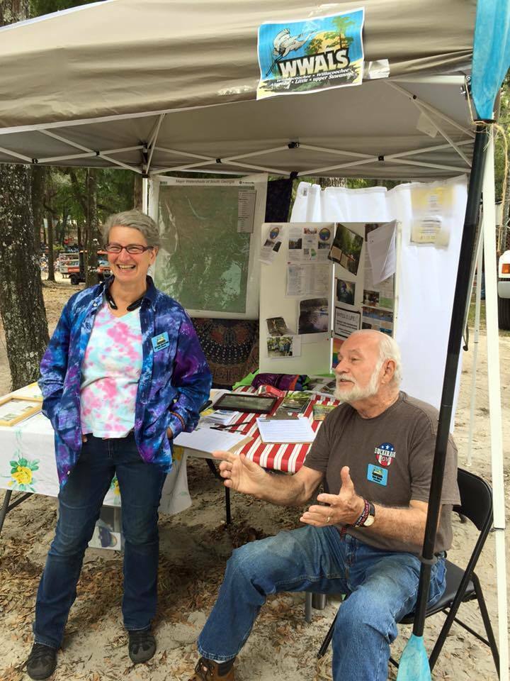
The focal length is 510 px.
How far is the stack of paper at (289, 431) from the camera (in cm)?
241.8
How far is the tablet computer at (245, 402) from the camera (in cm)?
280.9
